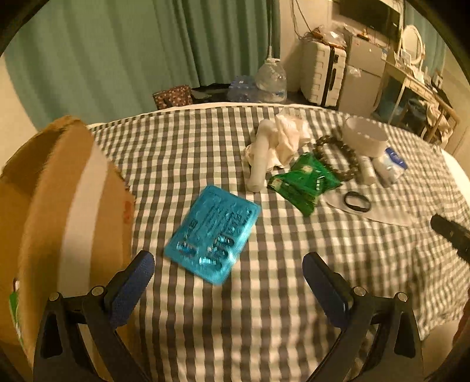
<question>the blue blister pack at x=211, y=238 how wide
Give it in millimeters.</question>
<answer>67mm</answer>
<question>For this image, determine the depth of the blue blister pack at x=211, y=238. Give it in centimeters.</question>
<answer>17.5cm</answer>
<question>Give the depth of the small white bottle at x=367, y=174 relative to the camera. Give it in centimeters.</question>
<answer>18.8cm</answer>
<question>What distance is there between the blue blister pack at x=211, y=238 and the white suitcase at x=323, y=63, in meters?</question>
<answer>1.484m</answer>
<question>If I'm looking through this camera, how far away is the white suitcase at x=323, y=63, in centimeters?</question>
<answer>90.8cm</answer>
